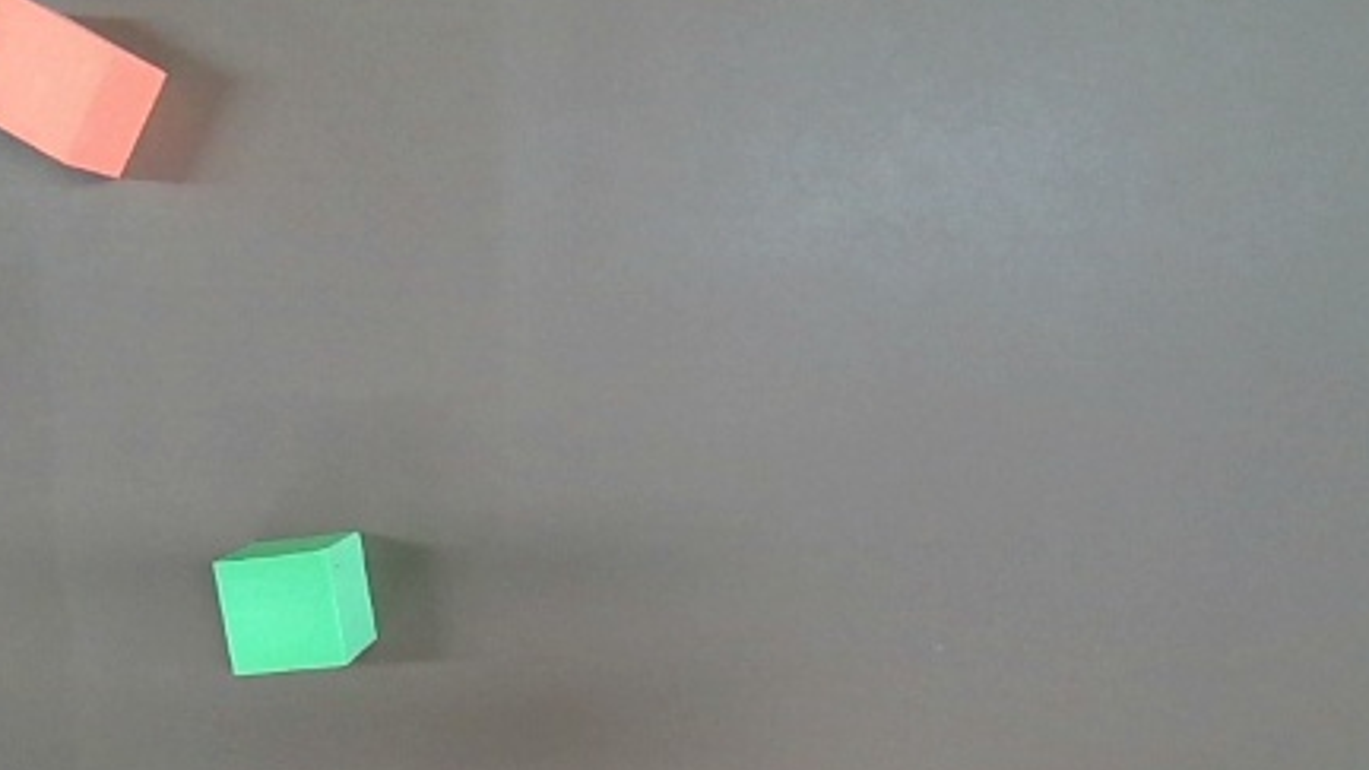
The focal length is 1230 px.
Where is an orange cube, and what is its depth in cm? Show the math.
Pixel: (52, 83)
Edge pixels: (28, 141), (83, 30)
Apparent size = √((83 − 28)² + (141 − 30)²) = 124 px
Actual size ≈ 5.8 cm
Distance = focal length × actual size / apparent size = 1230 × 5.8 / 124 = 57.5 cm
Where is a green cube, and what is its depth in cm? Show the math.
Pixel: (293, 594)
Edge pixels: (222, 617), (369, 593)
Apparent size = √((369 − 222)² + (617 − 593)²) = 149 px
Actual size ≈ 7.6 cm
Distance = focal length × actual size / apparent size = 1230 × 7.6 / 149 = 62.7 cm
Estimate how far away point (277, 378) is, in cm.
65.8
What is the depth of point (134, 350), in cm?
65.8
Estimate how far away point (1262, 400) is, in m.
0.65
